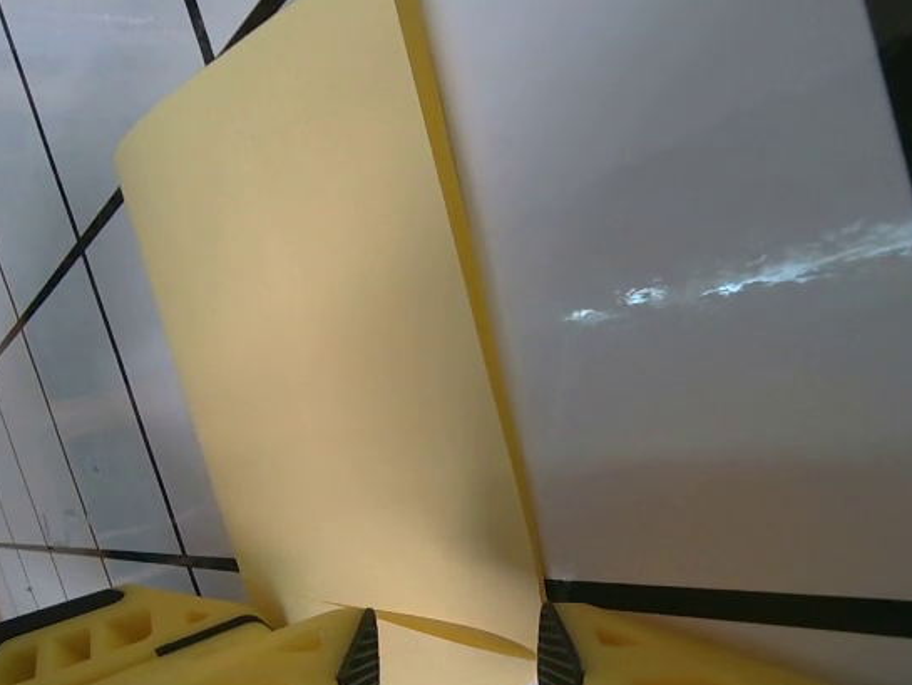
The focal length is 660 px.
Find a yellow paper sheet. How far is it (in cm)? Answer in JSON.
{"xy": [283, 186], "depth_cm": 11.3}
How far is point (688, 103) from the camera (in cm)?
6.5
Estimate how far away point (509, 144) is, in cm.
8.1
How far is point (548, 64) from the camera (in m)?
0.075
